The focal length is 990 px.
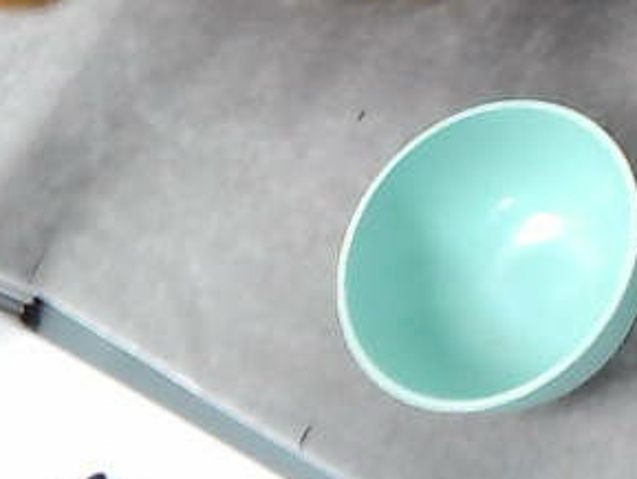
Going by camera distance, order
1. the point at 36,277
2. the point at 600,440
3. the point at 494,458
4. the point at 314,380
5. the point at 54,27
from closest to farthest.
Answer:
the point at 600,440 < the point at 494,458 < the point at 314,380 < the point at 36,277 < the point at 54,27

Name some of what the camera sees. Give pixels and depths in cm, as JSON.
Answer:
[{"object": "bowl", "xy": [488, 254], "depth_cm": 40.3}]

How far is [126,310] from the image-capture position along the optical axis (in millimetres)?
525

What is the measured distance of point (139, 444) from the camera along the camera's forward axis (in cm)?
48.4

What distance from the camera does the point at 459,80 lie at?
0.460 m

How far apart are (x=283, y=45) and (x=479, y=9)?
4.61 inches

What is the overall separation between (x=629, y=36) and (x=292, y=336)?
20.0 cm

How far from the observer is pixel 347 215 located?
0.467 m

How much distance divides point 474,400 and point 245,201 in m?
0.204

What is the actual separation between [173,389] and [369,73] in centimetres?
17.9

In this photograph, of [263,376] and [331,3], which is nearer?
[263,376]

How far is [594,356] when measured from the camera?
0.321 meters

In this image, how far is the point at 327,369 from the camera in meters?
0.439

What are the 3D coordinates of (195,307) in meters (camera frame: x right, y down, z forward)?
(-0.059, 0.033, 0.499)

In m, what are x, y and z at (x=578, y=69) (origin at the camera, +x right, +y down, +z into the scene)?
(0.112, -0.074, 0.423)

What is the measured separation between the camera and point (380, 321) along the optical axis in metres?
0.379

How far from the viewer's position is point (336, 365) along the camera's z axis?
43.6 centimetres

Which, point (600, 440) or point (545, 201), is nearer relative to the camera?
point (600, 440)
